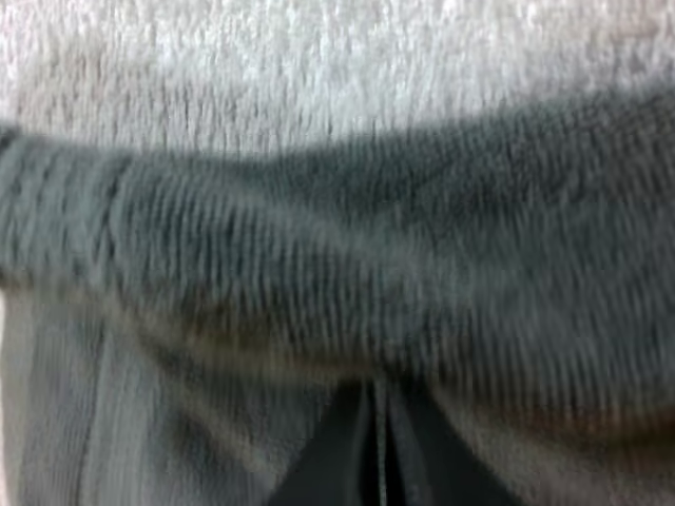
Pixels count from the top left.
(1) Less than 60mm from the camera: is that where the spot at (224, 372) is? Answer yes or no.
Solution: No
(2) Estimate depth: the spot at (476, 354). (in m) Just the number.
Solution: 0.12
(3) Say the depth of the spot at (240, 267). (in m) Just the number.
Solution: 0.14
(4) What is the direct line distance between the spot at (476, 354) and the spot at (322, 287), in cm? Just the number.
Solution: 3
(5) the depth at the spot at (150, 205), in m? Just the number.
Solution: 0.14
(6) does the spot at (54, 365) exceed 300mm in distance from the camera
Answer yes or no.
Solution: No
